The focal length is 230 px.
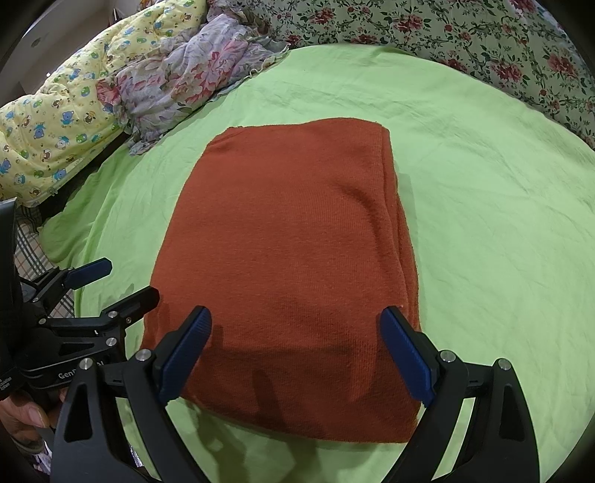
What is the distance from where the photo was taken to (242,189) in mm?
203

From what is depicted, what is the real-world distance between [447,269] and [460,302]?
0.031m

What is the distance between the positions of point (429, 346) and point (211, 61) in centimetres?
57.1

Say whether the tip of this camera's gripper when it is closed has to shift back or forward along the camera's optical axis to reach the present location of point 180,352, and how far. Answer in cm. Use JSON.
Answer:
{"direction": "back", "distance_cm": 5.2}

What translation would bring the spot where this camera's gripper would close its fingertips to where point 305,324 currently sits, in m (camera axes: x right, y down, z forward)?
(0.005, 0.011, 0.006)

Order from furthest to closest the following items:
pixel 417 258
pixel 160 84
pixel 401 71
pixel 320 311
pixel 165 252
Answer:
pixel 160 84 > pixel 401 71 > pixel 165 252 > pixel 417 258 > pixel 320 311

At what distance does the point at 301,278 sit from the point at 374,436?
11.8 cm

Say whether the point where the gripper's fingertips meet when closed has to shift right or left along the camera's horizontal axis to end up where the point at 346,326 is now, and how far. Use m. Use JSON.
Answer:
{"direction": "right", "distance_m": 0.028}

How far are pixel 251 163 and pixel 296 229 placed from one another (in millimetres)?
107

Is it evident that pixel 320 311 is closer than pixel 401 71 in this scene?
Yes

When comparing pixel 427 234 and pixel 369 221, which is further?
pixel 427 234

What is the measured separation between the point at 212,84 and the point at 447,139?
0.456m

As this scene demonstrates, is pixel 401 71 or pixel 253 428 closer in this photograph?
pixel 253 428

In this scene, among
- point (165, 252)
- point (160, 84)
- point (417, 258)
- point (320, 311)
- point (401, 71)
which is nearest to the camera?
point (320, 311)

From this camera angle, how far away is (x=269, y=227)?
0.172 meters

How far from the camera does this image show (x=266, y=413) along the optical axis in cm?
12.2

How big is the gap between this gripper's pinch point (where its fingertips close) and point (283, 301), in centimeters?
1.8

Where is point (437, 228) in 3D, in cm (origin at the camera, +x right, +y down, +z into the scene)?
(12.7, -1.6, 17.9)

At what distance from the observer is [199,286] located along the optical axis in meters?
0.166

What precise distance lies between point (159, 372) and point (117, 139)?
612mm

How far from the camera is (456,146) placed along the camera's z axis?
20.1cm

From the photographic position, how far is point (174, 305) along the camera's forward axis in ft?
0.543

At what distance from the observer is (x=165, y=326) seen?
0.161m

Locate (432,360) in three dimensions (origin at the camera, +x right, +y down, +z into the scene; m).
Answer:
(0.051, 0.043, 0.068)

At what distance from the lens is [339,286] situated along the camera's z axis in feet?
0.454

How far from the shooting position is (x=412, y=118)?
0.232m

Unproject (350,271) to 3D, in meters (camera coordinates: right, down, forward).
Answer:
(0.033, 0.015, 0.141)
